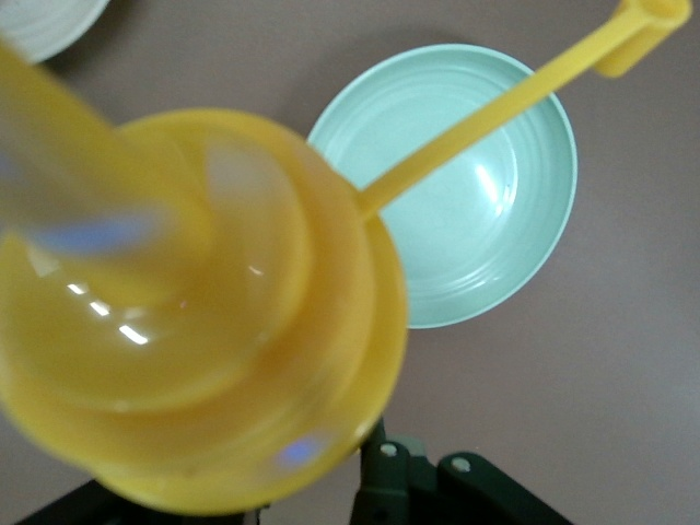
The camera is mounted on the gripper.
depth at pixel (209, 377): 7.7 centimetres.
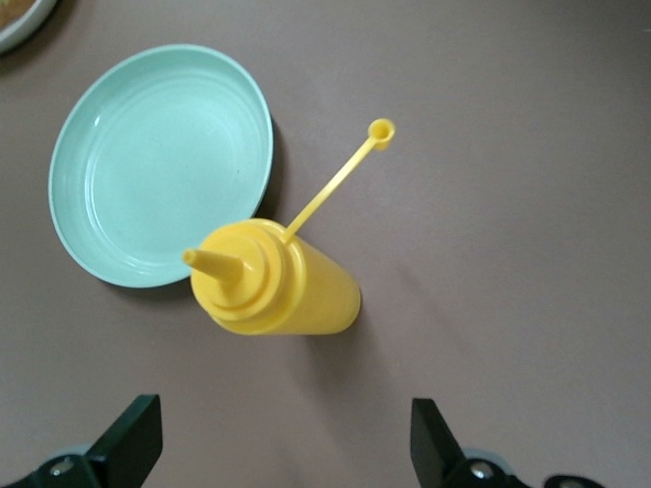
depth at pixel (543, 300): 27.0 centimetres.
